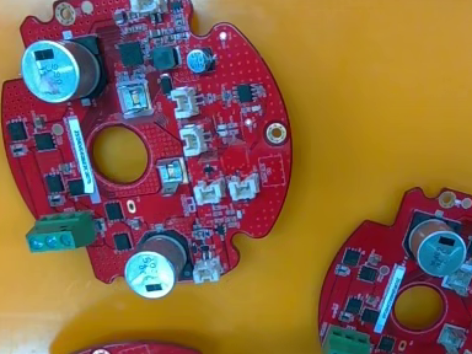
Input: How wide is the silver cylinder at (51,71) where the fingers would close on it in cm? No need to be exact.
Output: For the silver cylinder at (51,71), the width is 2 cm.
Input: I need to know which is nearer the camera, the silver cylinder at (51,71) or the green terminal block at (60,230).
Output: The silver cylinder at (51,71) and the green terminal block at (60,230) differ in depth, and the closer of them is the silver cylinder.
Input: How far should the jaws open to grab the green terminal block at (60,230) in cm? No need to be exact.
Output: The estimated width of the green terminal block at (60,230) is 2 cm.
